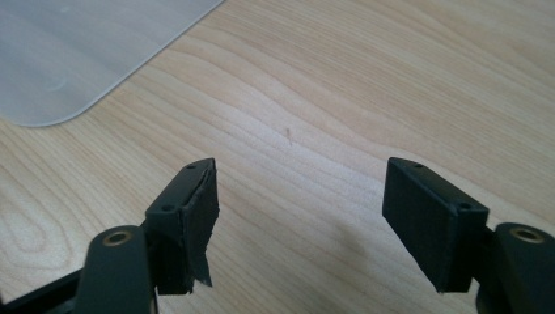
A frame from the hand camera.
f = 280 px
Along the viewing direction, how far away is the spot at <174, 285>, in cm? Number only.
6.8
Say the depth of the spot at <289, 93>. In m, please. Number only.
0.154
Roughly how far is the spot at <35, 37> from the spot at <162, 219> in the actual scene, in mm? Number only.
181
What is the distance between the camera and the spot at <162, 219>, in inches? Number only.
2.6
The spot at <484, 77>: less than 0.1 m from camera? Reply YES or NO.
NO
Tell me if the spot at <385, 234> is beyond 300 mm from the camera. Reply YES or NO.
NO
